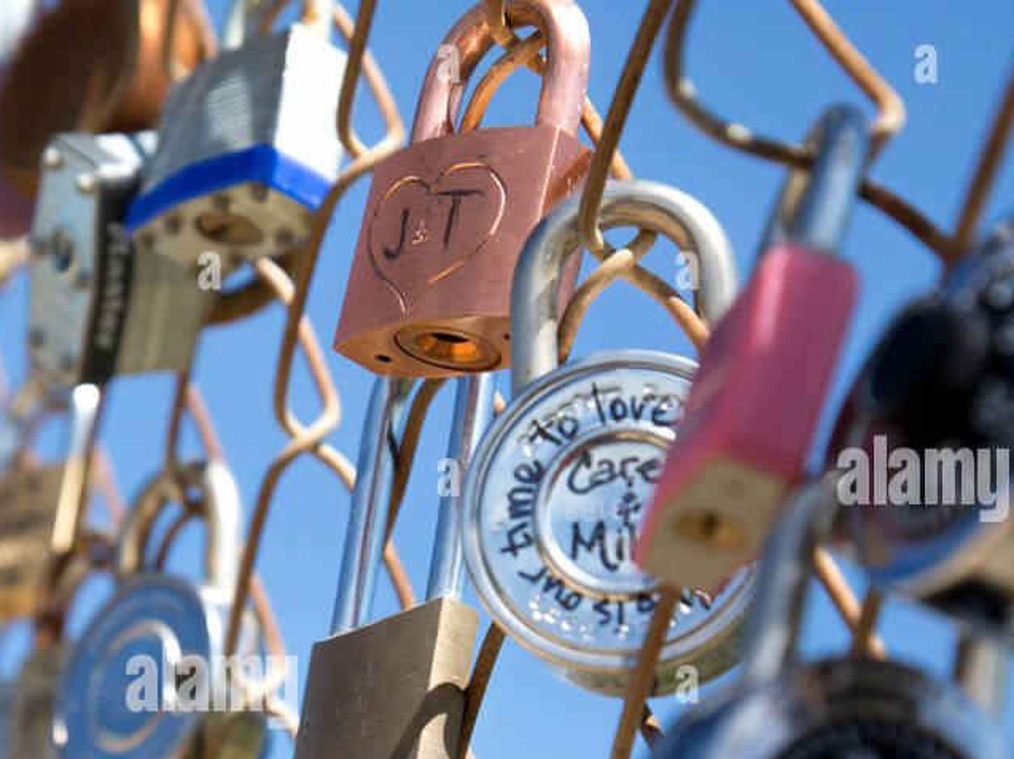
**Question:** In this picture, how far from the camera is the brass padlock seen at [389, 659]?
**Answer:** about 0.559 metres

**Question:** Is the red padlock seen at [761, 376] set back farther from the camera than the point at [145, 53]?
**Answer:** nope

**Question:** For this image, is the point at [739, 387] less than 0.73 metres away from the camera?
**Answer:** yep

**Question:** At what distance from the camera does the point at [986, 597] appear?
**Answer:** about 0.417 metres

**Question:** How far apart, point to point, are the red padlock seen at [761, 376] and the brass padlock seen at [389, 659]?
**Answer:** about 0.136 metres

